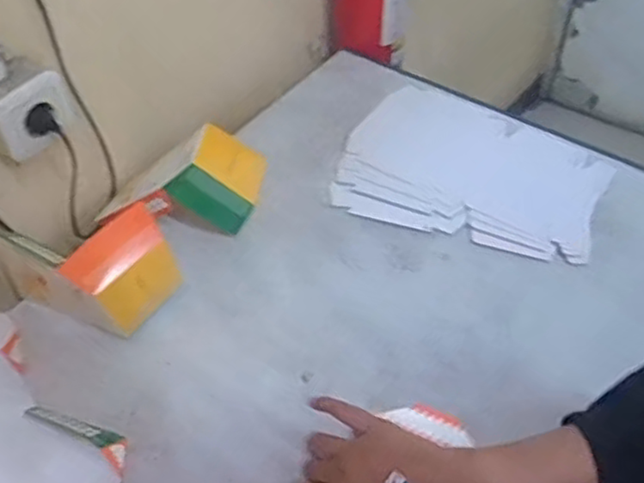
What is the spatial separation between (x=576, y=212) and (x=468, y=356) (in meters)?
0.253

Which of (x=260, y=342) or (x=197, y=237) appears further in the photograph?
(x=197, y=237)

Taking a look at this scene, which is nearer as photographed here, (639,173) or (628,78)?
(639,173)

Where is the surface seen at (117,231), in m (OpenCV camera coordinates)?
(-0.202, -0.010, 0.672)

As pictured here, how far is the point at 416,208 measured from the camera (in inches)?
33.18

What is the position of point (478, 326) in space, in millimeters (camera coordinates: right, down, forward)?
(168, 91, 732)

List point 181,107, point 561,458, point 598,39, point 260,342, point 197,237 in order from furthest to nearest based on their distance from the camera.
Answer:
point 598,39 → point 181,107 → point 197,237 → point 260,342 → point 561,458

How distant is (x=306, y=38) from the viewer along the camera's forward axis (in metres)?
1.072

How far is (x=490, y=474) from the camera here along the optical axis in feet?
1.401

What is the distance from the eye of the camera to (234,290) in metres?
0.759

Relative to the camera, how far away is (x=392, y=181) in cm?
87.2

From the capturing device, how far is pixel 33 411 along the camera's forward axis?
0.652 metres

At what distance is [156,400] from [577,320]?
17.86 inches

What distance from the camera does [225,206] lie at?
780 millimetres

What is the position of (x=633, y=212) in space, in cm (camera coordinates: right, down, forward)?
(38.0, -3.5, 83.3)

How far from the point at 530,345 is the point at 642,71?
4.941 ft

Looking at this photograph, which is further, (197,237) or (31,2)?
(197,237)

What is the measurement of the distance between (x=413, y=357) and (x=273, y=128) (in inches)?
15.09

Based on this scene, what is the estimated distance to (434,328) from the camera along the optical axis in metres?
0.727

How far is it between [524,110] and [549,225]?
4.853 feet

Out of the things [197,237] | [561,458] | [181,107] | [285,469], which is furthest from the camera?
[181,107]

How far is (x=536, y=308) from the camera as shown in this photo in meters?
0.752

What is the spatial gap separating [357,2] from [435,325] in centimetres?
57.5
